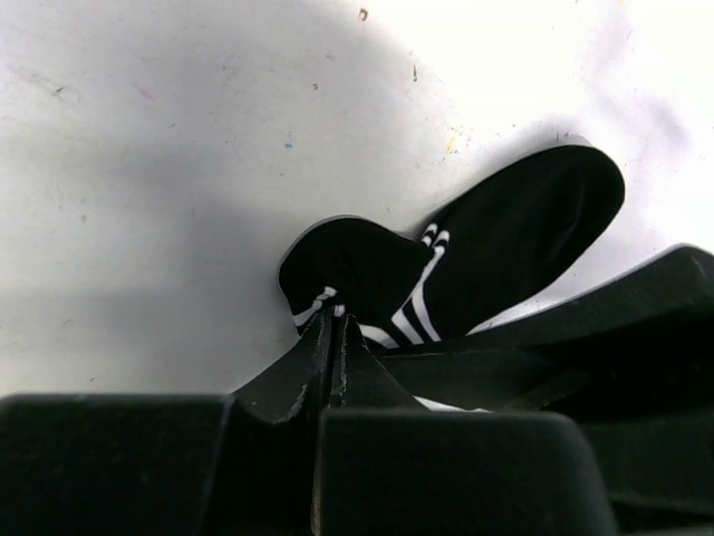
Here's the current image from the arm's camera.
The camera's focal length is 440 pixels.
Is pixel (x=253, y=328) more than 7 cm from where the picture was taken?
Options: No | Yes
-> Yes
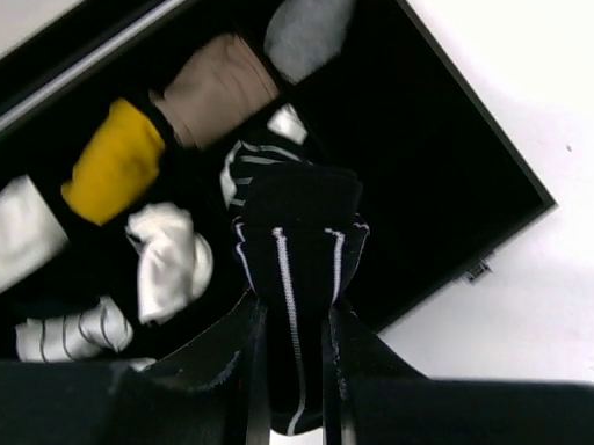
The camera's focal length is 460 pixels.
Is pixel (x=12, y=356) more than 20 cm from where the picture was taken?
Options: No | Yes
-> Yes
